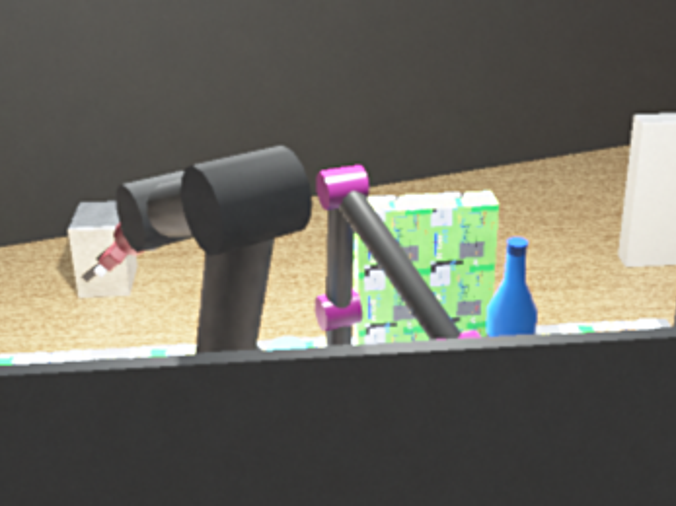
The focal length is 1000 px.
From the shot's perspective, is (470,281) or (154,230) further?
(470,281)

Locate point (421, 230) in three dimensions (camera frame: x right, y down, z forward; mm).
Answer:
(137, -37, 1641)

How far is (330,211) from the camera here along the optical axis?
1488 mm

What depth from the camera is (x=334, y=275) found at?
1.543m

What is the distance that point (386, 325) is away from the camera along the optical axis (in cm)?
171.3

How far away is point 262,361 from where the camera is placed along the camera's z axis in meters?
0.948

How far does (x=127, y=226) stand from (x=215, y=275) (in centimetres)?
36.7

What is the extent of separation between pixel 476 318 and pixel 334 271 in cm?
31.8

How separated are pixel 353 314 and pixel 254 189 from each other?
0.537 metres

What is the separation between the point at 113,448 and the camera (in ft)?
3.215

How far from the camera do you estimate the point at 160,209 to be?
1.354 m

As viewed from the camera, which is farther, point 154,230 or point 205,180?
point 154,230

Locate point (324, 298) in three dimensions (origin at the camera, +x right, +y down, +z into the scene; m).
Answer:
(-0.021, 0.072, 1.580)

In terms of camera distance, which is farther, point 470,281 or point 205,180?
point 470,281

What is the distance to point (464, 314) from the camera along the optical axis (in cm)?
171.8

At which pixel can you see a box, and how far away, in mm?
(443,257), 1667 mm

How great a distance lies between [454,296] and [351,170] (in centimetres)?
35.1

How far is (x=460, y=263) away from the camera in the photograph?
1675 mm
